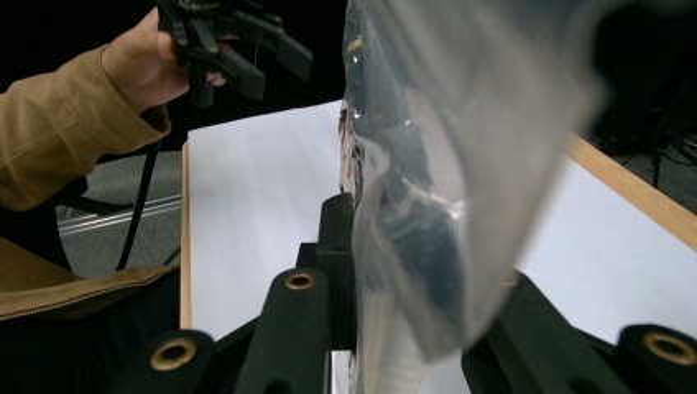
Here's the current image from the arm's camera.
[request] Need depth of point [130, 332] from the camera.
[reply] 438 mm.
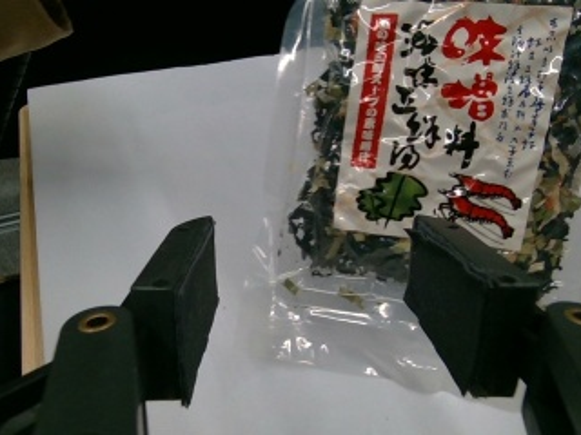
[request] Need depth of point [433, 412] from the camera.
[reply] 205 mm.
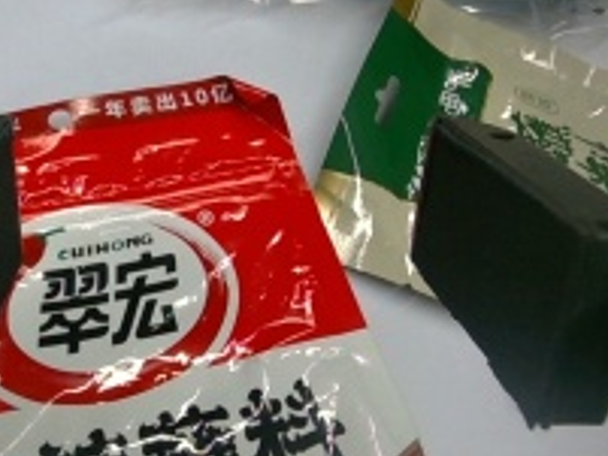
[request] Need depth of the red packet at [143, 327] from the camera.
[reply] 192 mm.
